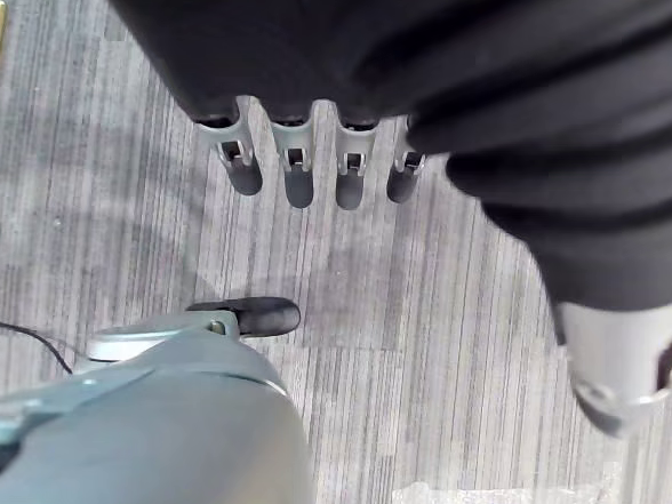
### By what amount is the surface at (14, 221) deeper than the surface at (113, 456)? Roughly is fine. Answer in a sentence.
That's about 17 inches.

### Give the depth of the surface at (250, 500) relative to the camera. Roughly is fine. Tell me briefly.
Looks like 5 inches.

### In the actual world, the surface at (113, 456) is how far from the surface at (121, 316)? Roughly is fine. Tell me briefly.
roughly 21 inches

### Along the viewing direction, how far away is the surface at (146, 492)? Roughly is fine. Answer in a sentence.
I'd say 4 inches.

